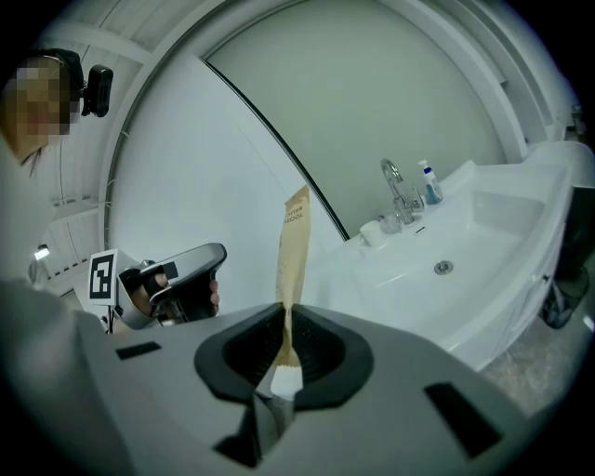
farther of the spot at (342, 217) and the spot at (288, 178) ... the spot at (342, 217)
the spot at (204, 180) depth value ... 618 mm
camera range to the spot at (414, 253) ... 319 mm
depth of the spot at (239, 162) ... 565 mm
